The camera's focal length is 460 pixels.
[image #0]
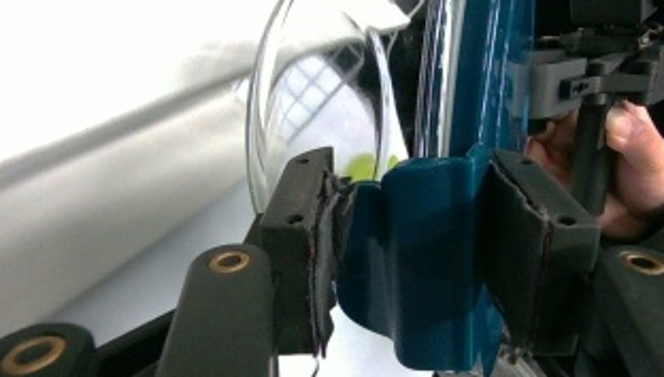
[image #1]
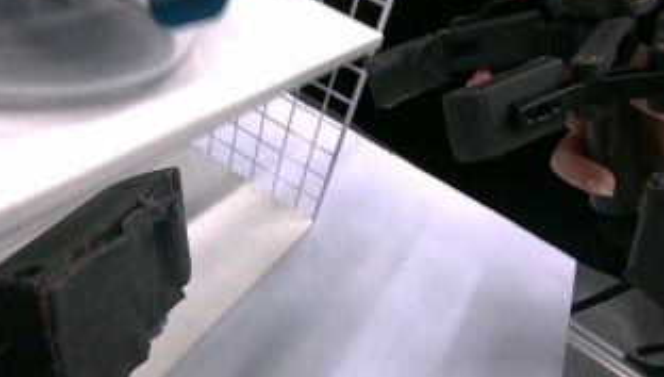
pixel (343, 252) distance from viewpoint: 42.5 centimetres
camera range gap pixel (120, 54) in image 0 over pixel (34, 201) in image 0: 9.8 centimetres
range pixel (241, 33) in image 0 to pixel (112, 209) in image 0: 28.6 centimetres
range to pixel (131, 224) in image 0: 32.7 centimetres
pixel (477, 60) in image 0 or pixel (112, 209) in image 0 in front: pixel (477, 60) in image 0
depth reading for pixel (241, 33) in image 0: 53.2 centimetres
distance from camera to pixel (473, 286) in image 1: 43.7 centimetres
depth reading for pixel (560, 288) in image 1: 46.8 centimetres
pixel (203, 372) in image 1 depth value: 31.1 centimetres
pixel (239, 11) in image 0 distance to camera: 55.2 centimetres
